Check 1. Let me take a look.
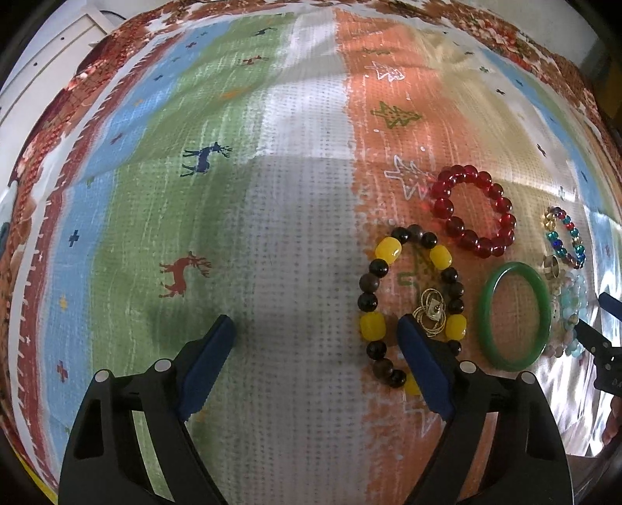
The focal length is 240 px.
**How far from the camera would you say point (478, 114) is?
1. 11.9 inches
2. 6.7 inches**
2. 6.7 inches

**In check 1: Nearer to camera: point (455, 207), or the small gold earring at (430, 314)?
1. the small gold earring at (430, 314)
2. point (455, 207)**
1. the small gold earring at (430, 314)

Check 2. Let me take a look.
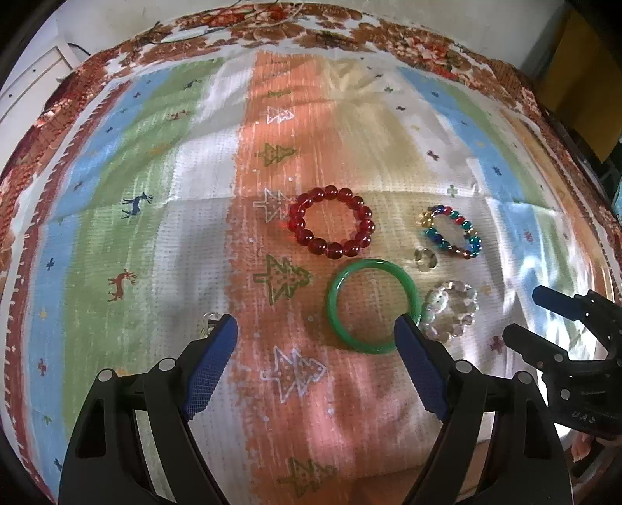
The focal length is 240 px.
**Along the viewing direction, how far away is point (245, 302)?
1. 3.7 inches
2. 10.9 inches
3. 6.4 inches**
3. 6.4 inches

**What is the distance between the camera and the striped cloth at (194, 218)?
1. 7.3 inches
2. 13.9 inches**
1. 7.3 inches

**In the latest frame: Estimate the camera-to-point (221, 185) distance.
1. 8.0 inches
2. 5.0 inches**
1. 8.0 inches

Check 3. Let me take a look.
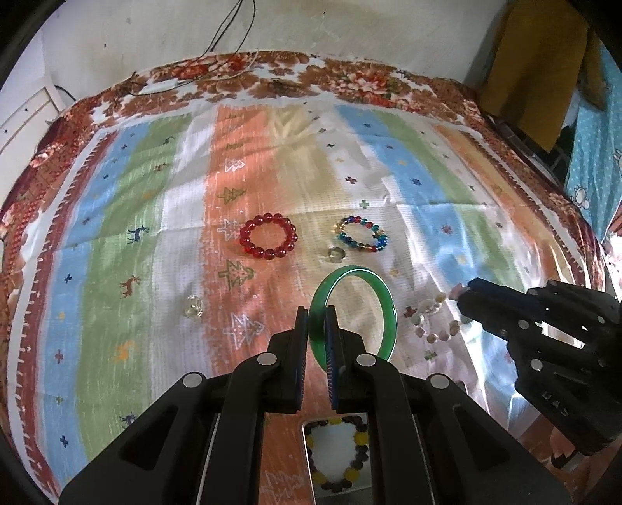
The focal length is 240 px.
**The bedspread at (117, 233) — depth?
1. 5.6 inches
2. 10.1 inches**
2. 10.1 inches

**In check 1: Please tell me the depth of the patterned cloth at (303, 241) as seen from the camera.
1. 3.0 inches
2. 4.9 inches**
2. 4.9 inches

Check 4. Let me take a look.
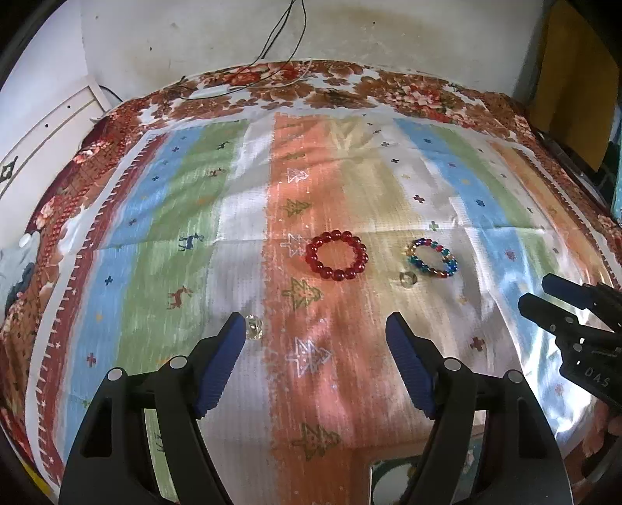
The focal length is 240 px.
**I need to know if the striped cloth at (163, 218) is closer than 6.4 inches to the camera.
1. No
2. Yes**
1. No

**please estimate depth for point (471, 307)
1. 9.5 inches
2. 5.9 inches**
1. 9.5 inches

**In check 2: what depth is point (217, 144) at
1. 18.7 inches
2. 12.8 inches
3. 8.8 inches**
3. 8.8 inches

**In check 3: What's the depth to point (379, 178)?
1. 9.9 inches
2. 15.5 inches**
2. 15.5 inches

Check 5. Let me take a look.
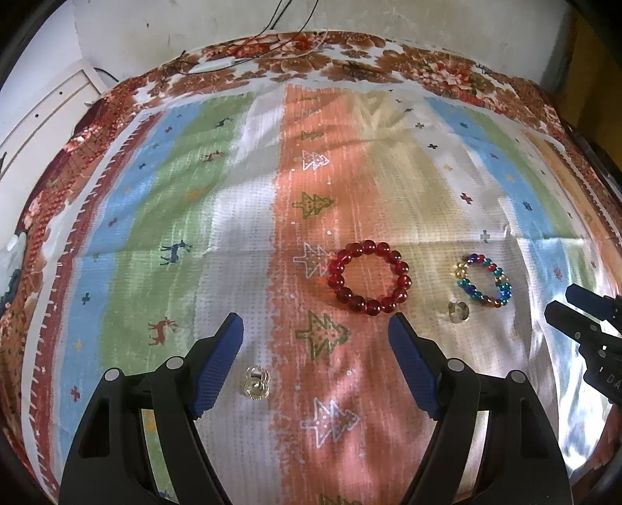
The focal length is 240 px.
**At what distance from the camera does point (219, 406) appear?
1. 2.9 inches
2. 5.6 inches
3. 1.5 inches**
2. 5.6 inches

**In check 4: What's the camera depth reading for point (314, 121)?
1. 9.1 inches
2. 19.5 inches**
2. 19.5 inches

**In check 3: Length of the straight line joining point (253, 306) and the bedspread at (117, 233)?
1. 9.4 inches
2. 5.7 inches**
1. 9.4 inches

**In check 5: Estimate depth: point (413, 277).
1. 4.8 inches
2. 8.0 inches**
2. 8.0 inches

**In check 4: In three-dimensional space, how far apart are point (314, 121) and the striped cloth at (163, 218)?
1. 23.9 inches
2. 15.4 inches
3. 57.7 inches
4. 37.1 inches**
2. 15.4 inches

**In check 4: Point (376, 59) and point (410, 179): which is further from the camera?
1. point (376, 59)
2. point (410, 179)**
1. point (376, 59)

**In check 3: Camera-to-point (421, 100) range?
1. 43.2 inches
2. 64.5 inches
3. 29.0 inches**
3. 29.0 inches

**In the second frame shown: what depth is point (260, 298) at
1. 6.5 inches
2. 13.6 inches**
1. 6.5 inches

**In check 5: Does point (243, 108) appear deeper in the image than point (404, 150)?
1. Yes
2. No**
1. Yes

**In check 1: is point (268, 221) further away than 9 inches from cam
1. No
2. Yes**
1. No

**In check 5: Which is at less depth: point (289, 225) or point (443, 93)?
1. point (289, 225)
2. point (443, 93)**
1. point (289, 225)

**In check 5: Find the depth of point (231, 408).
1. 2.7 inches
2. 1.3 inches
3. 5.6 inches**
3. 5.6 inches

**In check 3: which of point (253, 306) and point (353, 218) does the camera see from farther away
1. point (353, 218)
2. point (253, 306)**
1. point (353, 218)

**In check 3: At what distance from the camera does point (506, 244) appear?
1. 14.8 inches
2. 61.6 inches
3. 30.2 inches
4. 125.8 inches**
1. 14.8 inches

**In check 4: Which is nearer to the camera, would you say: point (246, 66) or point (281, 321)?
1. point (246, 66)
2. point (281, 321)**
2. point (281, 321)

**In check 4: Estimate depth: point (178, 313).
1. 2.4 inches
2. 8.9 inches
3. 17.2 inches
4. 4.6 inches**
2. 8.9 inches

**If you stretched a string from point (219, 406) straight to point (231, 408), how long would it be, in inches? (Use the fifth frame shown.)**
0.4 inches

